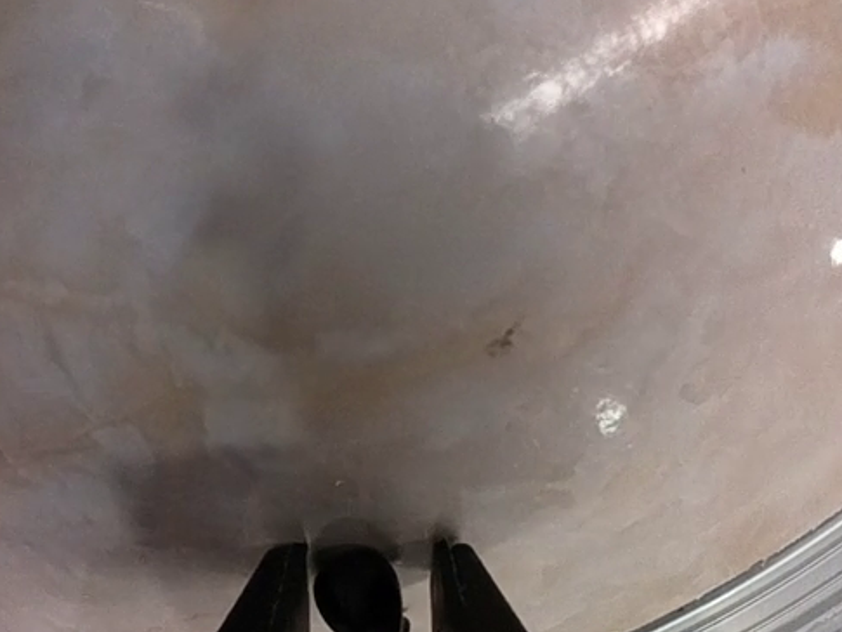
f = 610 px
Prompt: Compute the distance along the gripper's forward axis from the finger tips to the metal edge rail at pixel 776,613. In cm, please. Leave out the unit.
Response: 1.1

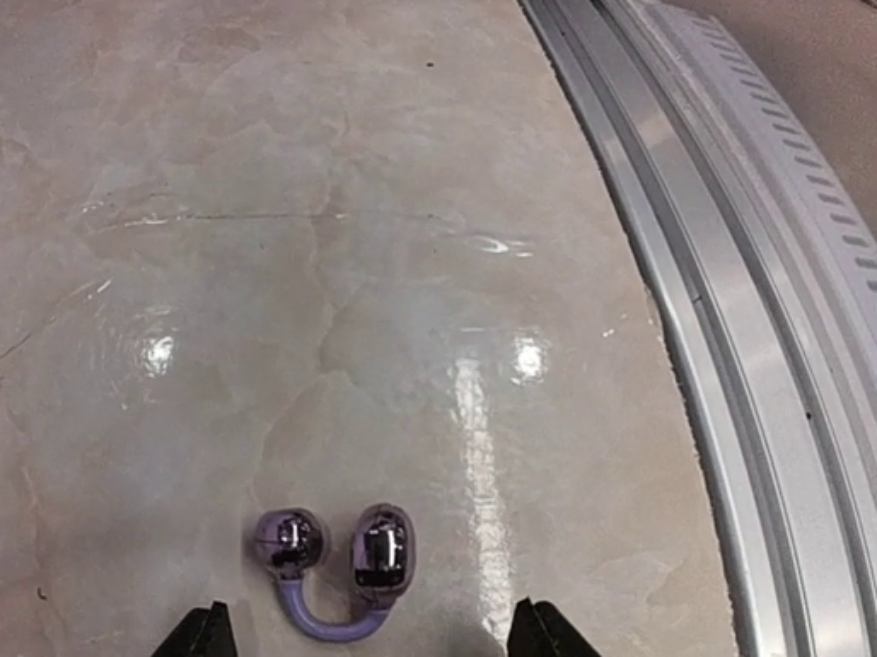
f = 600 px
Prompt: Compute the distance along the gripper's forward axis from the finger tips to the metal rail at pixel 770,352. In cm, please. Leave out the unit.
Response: 6.7

